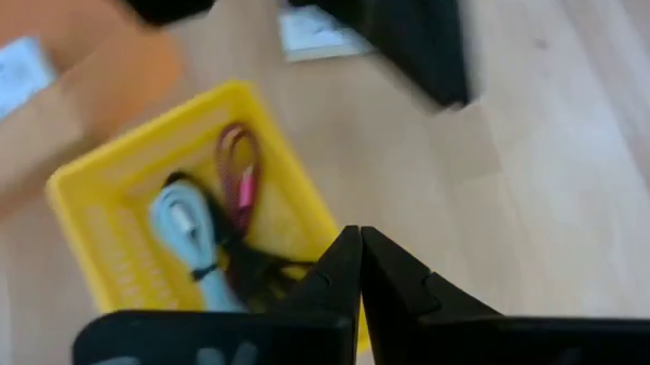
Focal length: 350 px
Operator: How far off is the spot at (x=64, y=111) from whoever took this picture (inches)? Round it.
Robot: 8
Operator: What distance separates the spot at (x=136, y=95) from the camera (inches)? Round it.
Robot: 9
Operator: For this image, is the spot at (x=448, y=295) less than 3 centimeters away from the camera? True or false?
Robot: False
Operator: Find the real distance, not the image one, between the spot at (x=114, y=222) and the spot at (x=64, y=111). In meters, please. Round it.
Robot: 0.07
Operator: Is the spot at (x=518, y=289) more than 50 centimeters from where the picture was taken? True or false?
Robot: False
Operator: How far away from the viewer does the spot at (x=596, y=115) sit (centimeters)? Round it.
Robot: 25
